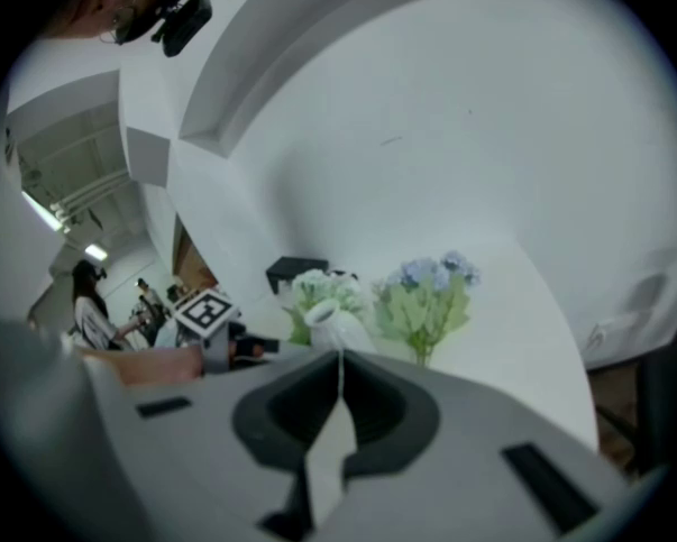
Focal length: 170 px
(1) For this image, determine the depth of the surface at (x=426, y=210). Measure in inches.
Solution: 14.1in.
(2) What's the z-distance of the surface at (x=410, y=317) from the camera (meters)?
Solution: 0.197m.
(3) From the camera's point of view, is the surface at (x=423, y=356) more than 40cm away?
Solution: No.
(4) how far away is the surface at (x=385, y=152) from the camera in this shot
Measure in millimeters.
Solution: 328mm.
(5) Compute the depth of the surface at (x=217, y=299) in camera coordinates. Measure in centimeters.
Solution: 19.9cm.
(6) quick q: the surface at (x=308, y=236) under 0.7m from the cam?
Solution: Yes.
